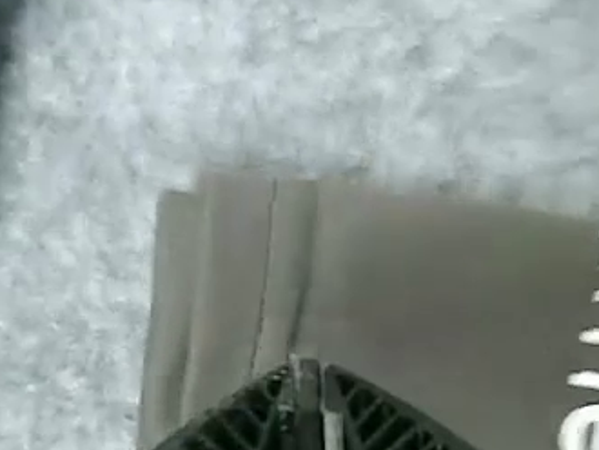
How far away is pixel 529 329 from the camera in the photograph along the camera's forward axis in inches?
5.66

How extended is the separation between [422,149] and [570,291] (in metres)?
0.037

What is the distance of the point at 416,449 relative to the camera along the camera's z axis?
10.5 centimetres

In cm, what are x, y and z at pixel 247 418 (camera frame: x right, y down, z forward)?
(-0.7, 2.6, 11.2)

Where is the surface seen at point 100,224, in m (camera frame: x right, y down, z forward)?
(-0.034, 0.000, 0.143)

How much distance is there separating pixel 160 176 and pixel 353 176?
0.110 feet

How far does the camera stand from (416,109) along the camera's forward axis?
0.150 m

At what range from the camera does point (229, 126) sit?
5.73 inches

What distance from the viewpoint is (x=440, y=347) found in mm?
144

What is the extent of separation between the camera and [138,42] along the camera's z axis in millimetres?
146

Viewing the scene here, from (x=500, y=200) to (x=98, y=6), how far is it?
0.079 meters

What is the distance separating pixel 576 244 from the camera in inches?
5.56

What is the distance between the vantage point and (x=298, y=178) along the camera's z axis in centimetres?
14.6

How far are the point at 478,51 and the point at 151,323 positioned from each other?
0.076 metres

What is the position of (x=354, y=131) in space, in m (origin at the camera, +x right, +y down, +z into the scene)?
(0.010, -0.017, 0.148)

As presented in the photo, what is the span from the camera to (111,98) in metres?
0.145

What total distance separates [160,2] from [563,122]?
0.076 meters

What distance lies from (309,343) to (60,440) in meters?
0.047
